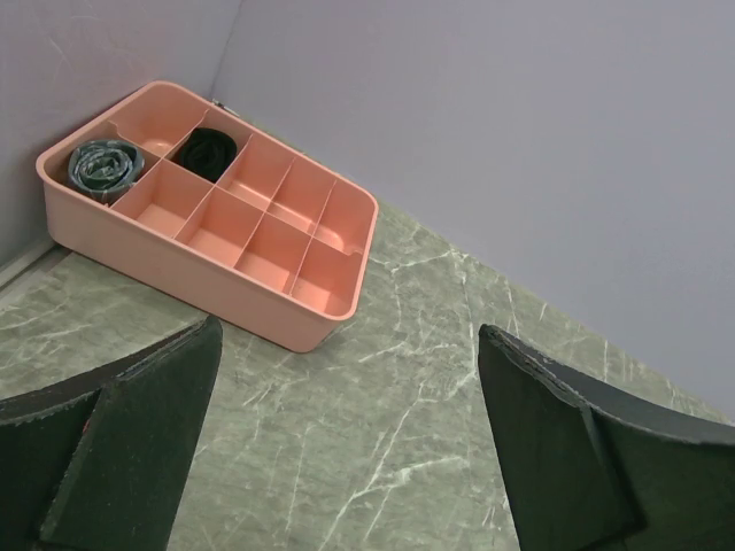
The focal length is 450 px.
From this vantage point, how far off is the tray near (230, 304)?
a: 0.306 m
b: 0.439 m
b: 0.439 m

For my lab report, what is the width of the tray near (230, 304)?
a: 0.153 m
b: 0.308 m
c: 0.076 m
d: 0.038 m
b: 0.308 m

